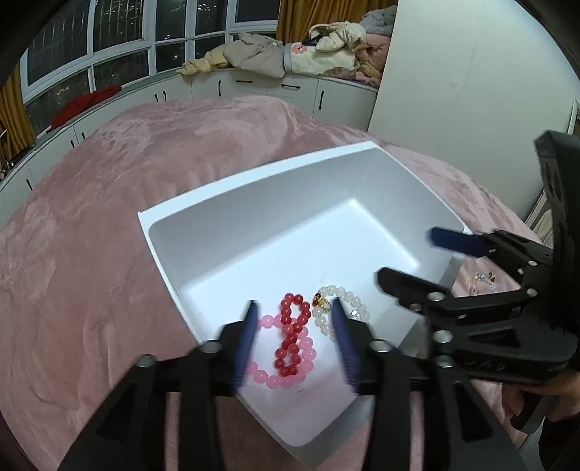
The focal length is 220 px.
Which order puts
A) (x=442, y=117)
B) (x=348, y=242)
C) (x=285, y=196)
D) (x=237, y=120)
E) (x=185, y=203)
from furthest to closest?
(x=442, y=117), (x=237, y=120), (x=348, y=242), (x=285, y=196), (x=185, y=203)

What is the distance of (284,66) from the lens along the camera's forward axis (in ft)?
3.452

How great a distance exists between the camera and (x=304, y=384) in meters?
0.173

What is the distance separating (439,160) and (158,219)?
66.5cm

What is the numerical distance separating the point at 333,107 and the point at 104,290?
1.462 meters

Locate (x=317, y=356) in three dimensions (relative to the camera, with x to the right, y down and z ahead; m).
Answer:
(0.024, 0.101, 0.192)

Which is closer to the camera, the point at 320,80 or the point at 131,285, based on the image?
the point at 131,285

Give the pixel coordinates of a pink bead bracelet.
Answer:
(286,380)

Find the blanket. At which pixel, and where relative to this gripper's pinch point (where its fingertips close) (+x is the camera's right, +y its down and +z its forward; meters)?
(108,216), offset (-0.235, -0.076, 0.081)

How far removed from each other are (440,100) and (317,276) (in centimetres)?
105.4

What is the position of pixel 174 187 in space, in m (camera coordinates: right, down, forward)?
(-0.157, -0.082, 0.260)

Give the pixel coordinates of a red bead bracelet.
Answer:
[292,335]

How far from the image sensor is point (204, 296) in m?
0.205

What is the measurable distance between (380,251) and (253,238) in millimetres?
170

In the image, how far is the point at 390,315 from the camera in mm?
227

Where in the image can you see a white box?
(253, 174)

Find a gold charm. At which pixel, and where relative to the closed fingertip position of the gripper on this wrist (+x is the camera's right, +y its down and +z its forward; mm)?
(324,303), offset (34, 22, 95)

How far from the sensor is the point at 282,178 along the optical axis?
0.188 metres

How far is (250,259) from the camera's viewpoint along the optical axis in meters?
0.240

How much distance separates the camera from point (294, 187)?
21.1 centimetres

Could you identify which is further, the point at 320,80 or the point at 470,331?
the point at 320,80

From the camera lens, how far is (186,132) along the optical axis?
13.03 inches
